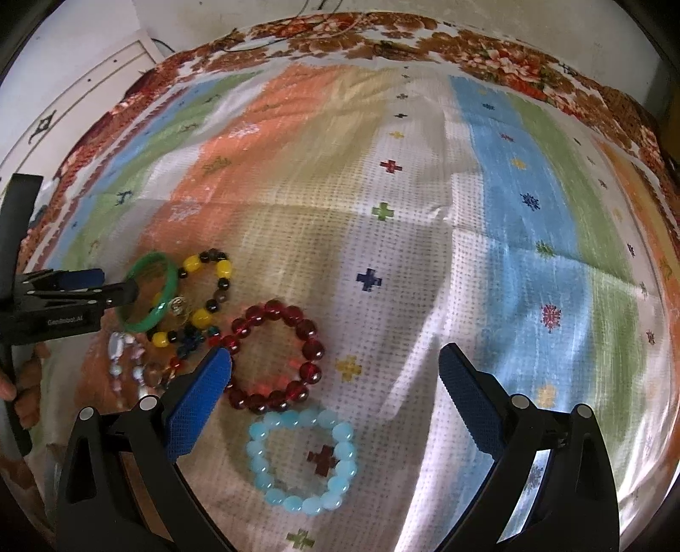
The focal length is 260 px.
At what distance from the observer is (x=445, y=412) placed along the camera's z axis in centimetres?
12.8

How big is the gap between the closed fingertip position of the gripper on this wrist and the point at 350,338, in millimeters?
25

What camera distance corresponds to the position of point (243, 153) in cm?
25.6

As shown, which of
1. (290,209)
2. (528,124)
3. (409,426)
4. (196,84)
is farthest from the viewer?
(196,84)

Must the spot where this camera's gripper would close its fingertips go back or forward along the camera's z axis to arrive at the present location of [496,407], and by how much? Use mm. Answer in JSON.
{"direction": "back", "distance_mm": 66}

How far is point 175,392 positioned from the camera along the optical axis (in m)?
0.070

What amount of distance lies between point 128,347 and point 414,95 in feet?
1.475

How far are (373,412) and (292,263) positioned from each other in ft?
0.367

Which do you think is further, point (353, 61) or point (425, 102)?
point (353, 61)

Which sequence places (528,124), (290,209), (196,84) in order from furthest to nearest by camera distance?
(196,84) → (528,124) → (290,209)

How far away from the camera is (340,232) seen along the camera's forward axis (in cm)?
18.8

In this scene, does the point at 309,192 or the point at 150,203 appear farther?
the point at 150,203

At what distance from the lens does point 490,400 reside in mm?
67

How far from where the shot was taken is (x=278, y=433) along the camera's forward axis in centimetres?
13.0

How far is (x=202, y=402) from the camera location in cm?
7.9

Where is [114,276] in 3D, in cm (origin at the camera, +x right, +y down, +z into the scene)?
(-22.8, -0.2, 19.2)

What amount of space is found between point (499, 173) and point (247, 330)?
0.866 feet

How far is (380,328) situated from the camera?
0.155m

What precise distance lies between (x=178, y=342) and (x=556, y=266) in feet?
0.994

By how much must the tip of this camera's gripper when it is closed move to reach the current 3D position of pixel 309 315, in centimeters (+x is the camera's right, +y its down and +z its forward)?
(-2.0, -1.3, 3.4)

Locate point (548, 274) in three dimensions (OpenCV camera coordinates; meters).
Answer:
(0.167, -0.003, 0.160)

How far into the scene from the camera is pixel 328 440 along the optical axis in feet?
0.420

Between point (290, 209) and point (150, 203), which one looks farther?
point (150, 203)

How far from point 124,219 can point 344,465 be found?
334mm

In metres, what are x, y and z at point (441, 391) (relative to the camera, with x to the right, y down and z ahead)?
(0.059, 0.066, 0.134)

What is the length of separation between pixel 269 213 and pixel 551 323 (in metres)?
0.239

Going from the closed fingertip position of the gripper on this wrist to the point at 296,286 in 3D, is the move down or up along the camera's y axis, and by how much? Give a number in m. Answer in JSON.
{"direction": "up", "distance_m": 0.031}
